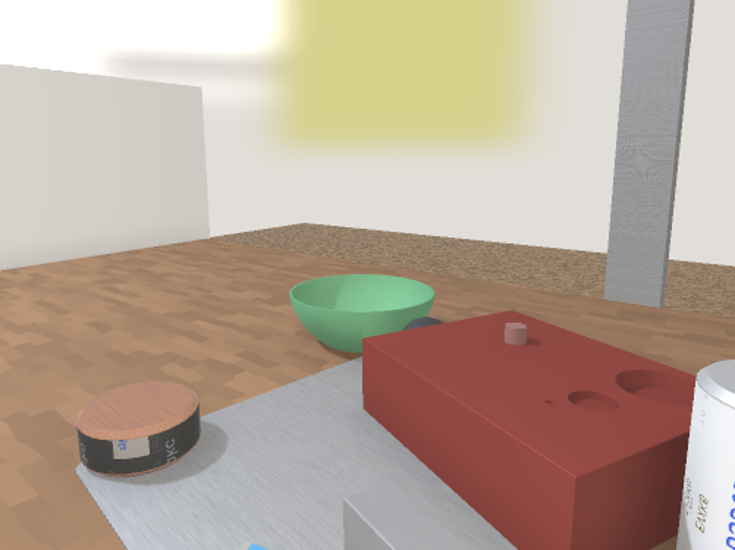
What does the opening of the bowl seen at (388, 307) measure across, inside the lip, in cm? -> 17
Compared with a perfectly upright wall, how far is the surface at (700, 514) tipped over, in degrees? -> 0
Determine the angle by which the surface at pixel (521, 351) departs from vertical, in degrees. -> 88
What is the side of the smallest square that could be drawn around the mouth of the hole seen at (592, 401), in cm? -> 3
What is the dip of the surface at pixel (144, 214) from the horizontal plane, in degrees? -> 90
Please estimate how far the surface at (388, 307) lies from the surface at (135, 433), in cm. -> 38
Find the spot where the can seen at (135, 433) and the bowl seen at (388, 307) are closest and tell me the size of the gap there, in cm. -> 16
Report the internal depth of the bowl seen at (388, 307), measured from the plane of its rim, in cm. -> 6
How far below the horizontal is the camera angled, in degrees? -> 13
